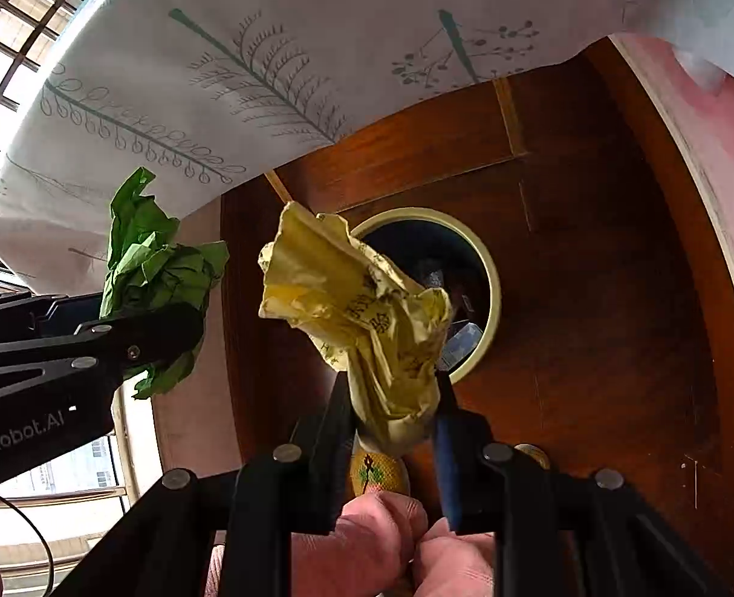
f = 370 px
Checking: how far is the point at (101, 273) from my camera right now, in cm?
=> Approximately 34.9 centimetres.
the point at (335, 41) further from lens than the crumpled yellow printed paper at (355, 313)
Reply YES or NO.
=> YES.
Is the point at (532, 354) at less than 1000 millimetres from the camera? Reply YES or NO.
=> YES.
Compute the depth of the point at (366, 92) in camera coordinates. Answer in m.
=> Approximately 0.182 metres.
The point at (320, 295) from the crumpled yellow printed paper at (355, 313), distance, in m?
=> Approximately 0.011 metres.
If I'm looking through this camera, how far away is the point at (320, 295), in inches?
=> Approximately 4.1 inches.
